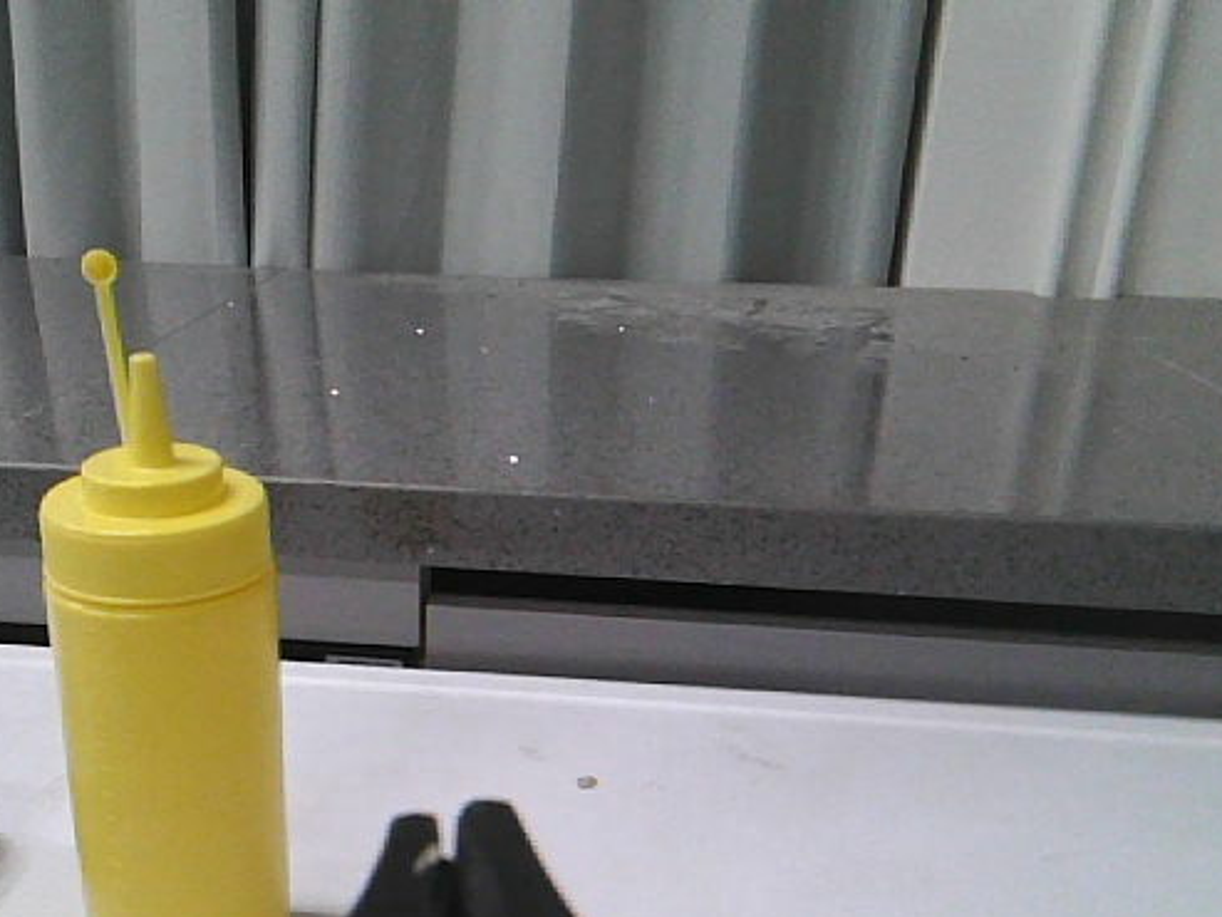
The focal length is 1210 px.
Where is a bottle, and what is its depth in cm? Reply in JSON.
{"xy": [164, 747], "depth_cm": 32.1}
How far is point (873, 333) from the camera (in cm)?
87.5
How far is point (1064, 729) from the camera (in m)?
0.537
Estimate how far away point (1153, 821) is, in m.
0.475
